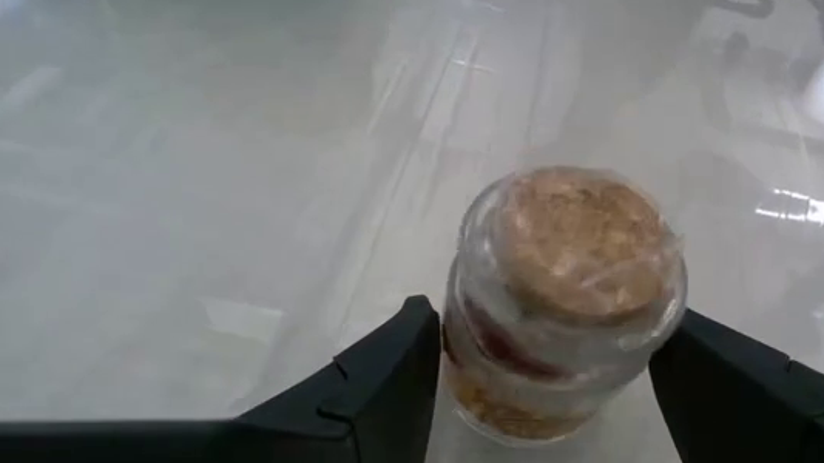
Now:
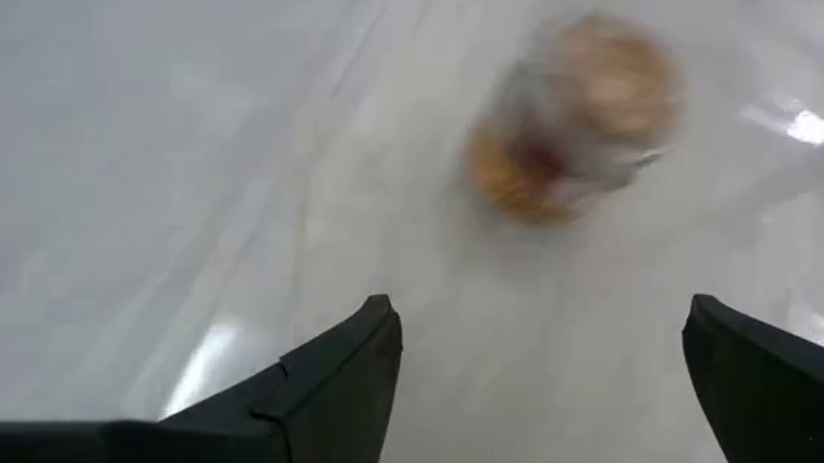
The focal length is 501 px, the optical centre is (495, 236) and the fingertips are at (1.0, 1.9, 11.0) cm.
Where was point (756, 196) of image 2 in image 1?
[805, 292]
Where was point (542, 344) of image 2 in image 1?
out of view
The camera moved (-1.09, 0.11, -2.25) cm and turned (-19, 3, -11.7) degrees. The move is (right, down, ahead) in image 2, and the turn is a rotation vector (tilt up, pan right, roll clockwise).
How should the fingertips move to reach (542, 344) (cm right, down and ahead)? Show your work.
Same point in image 1: out of view, so can't triangulate
Estimated depth ≈ 13.9 cm
Right of the camera = (x - centre x) * depth / focal length = (542 - 495) * 13.9 / 501 = 1.3 cm
Down from the camera = (y - centre y) * depth / focal length = (344 - 236) * 13.9 / 501 = 3.0 cm
Offset = (right, down, depth) - fingertips = (1.3, 3.0, 13.9) - (1.0, 1.9, 11.0) = (0.3, 1.1, 2.9) cm
Between the fingers? no
